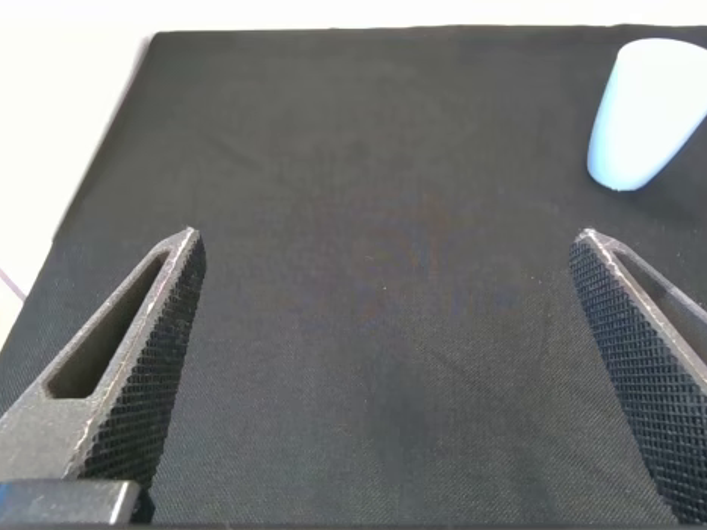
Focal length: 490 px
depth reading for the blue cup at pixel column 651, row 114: 0.353 m
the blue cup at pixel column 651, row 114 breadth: 0.074 m
